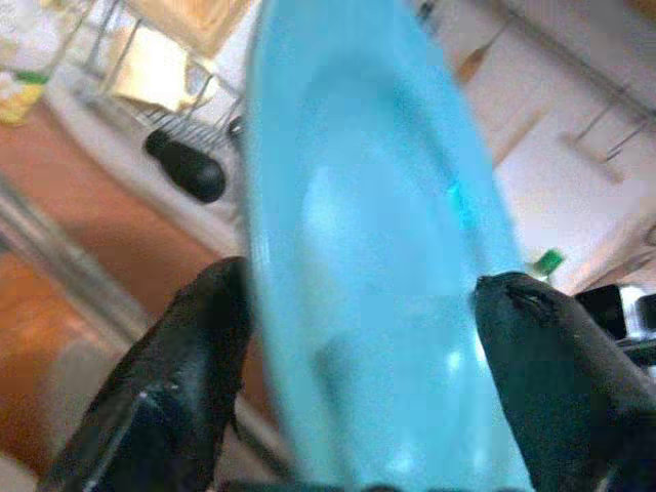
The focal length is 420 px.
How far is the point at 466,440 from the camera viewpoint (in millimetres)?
154

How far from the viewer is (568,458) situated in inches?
2.60

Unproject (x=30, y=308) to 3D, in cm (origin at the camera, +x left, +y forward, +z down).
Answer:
(15.3, 21.0, 3.0)

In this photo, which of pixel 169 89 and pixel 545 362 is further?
pixel 169 89

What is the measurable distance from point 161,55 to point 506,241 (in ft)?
1.301

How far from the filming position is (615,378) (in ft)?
0.202

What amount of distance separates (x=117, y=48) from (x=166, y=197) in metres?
0.202

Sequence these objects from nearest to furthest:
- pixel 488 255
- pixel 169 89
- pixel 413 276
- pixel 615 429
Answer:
1. pixel 615 429
2. pixel 413 276
3. pixel 488 255
4. pixel 169 89

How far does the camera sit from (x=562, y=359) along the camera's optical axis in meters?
0.070

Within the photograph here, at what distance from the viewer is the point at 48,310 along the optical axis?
0.684 feet

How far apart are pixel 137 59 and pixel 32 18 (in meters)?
0.158

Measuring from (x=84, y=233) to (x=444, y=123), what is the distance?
0.732 feet

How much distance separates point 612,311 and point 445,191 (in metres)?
0.169

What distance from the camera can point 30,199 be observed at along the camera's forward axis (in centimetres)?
24.9

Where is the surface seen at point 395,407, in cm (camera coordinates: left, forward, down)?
(-2.0, 12.8, 4.9)

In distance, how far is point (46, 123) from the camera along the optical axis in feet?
1.146

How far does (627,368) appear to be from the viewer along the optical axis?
6.3cm

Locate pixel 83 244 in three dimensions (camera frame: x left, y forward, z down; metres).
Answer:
(0.149, 0.249, -0.003)

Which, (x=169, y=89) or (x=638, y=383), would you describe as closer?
(x=638, y=383)

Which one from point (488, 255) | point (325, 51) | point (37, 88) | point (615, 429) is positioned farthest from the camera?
point (37, 88)

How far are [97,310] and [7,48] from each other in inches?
8.01

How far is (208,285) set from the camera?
0.258 ft

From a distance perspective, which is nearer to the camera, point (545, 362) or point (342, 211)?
point (545, 362)
